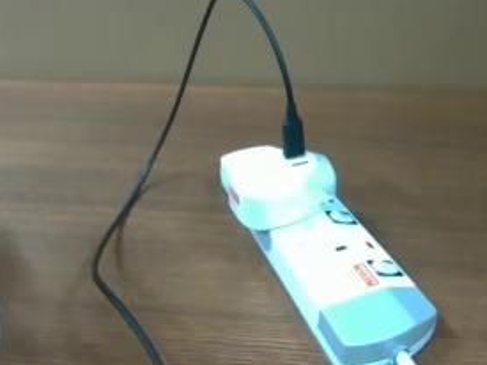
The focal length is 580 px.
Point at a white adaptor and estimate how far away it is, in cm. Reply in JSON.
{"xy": [363, 307], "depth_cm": 31.5}
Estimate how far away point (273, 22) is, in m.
0.623
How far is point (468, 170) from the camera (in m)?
0.490
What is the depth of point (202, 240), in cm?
40.5
